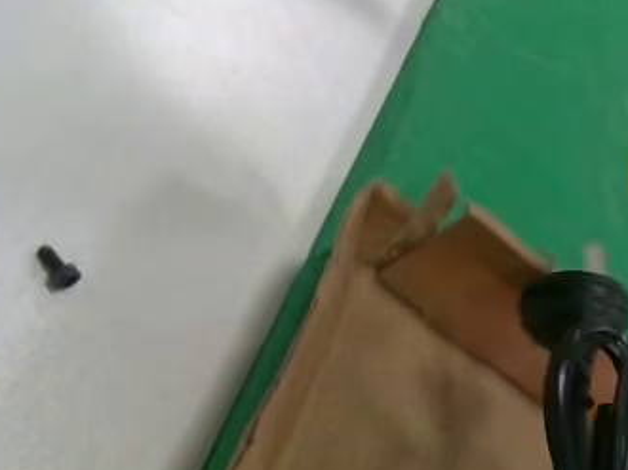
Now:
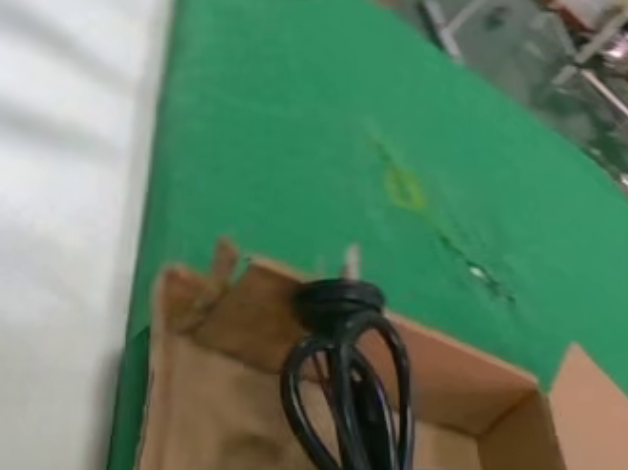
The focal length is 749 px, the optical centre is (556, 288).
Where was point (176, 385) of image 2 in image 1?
[343, 322]
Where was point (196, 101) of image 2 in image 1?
[465, 25]
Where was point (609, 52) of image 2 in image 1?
out of view
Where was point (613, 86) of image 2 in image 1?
out of view
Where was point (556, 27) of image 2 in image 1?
out of view
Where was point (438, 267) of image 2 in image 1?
out of view
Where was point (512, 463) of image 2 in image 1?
out of view
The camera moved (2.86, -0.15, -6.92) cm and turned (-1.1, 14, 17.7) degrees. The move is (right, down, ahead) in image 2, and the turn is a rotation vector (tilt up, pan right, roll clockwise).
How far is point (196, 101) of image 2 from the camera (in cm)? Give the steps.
Match in image 1: (465, 25)
Lens distortion: small
With the camera's turn undone = (465, 25) rotated by (1.1, -14, -17.7) degrees = (184, 61)
Disparity in y = 61 - 101 = -40 px
Pixels from centre = 61 - 288 = -227 px
Depth = (focal length * move down - pixels from centre * move ahead) / disparity = (749 * (-0.15) - (-227) * (-6.92)) / (-40) = (-112.35 - 1570.84) / (-40) = -1683.19 / (-40) = 42.1 cm
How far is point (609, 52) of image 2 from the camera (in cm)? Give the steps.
Match in image 1: out of view, so can't triangulate
Estimated depth ~ 487.6 cm
